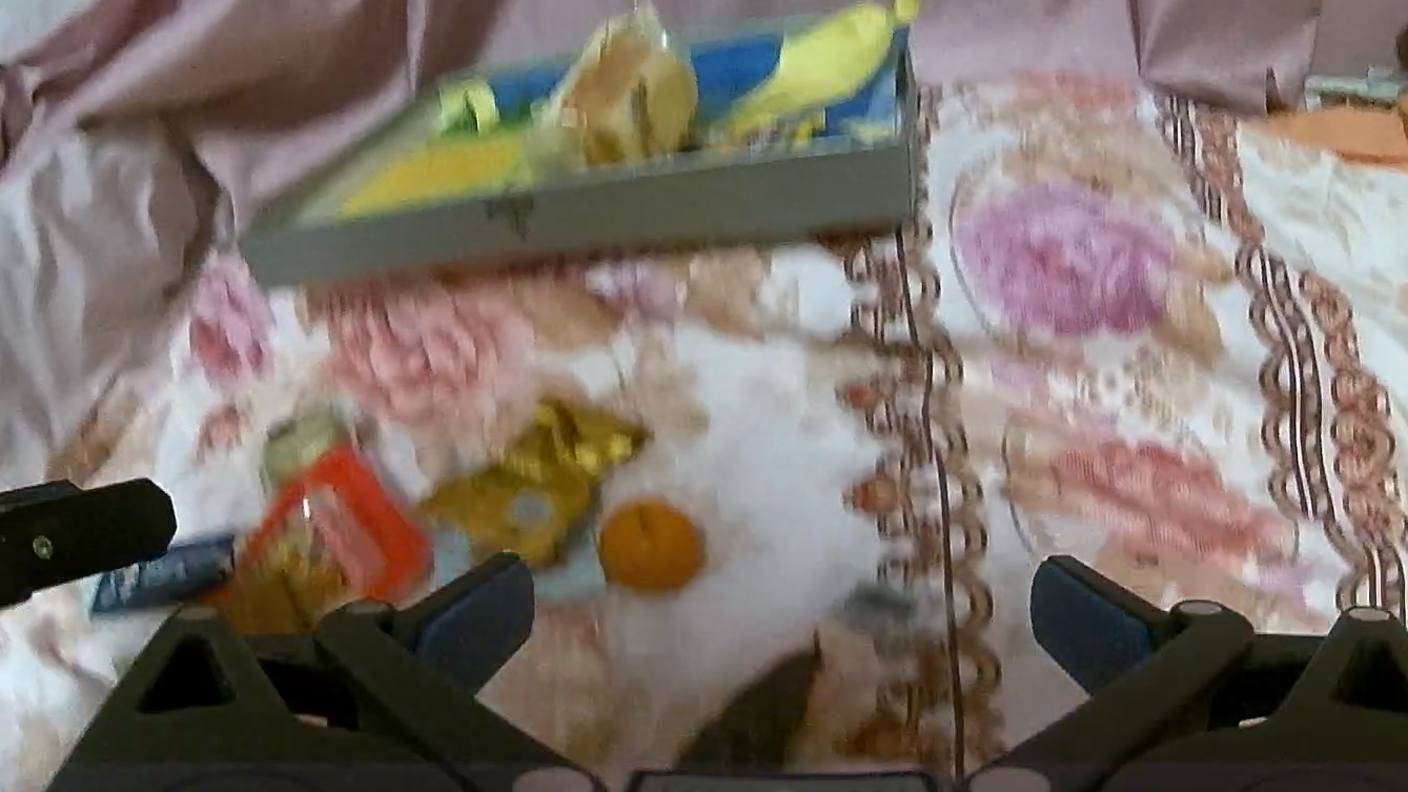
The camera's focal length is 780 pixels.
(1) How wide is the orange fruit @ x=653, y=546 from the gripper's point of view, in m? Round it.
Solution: approx. 0.04 metres
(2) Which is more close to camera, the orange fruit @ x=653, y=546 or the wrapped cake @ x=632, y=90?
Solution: the orange fruit
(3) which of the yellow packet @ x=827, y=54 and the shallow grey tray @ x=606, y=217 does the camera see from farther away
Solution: the yellow packet
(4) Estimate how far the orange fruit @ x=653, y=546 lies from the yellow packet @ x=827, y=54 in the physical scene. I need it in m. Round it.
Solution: approx. 0.35 metres
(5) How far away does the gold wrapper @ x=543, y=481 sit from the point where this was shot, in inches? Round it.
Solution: approx. 11 inches
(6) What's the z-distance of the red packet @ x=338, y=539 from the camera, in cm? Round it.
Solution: approx. 29 centimetres
